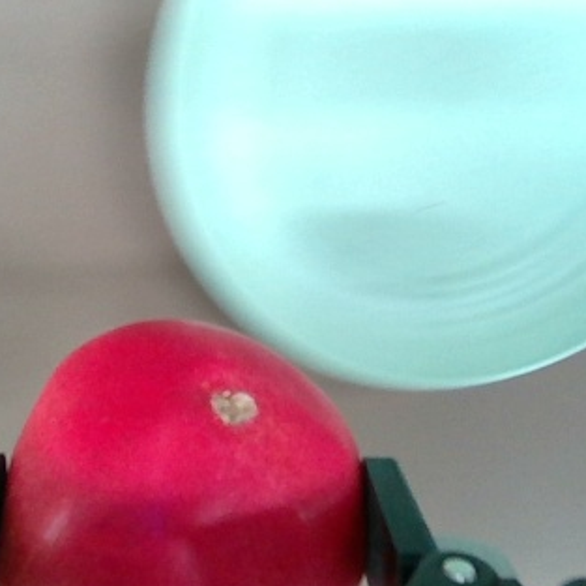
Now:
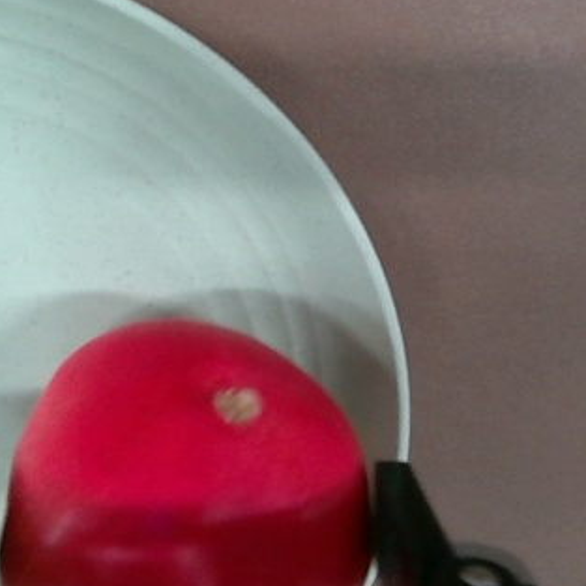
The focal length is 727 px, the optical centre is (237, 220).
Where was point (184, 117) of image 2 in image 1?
out of view
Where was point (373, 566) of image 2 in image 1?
on the gripper
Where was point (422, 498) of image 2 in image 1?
on the gripper
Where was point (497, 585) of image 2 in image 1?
on the gripper
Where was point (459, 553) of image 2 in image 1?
on the gripper
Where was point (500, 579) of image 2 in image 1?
on the gripper
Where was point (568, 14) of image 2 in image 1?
out of view
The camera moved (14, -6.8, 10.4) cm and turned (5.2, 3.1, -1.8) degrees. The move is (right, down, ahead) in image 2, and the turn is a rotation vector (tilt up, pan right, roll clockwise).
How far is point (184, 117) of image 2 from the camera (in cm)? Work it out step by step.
Same point in image 1: out of view, so can't triangulate
Depth by eye ≈ 15.8 cm
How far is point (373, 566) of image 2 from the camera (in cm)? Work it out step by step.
Same point in image 1: it moves with the camera, so can't triangulate
Depth by eye ≈ 13.9 cm
